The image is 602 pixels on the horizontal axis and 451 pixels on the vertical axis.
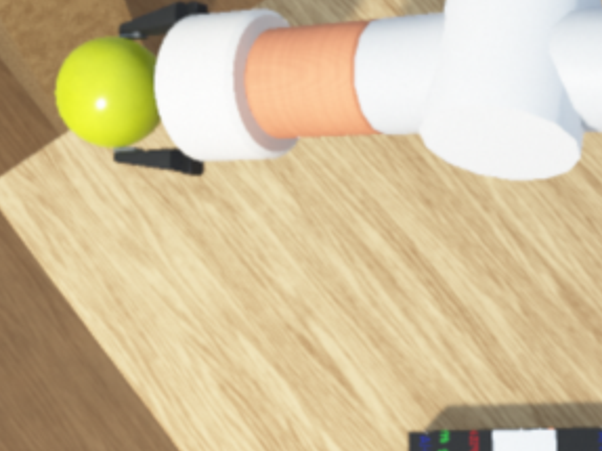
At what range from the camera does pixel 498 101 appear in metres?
0.556

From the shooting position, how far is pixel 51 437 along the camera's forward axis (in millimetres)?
1712

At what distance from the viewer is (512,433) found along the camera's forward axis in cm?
77.1

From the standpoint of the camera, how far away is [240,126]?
0.657 metres

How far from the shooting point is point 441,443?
2.538 ft

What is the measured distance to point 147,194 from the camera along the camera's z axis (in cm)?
89.8

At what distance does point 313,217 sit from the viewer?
34.62 inches
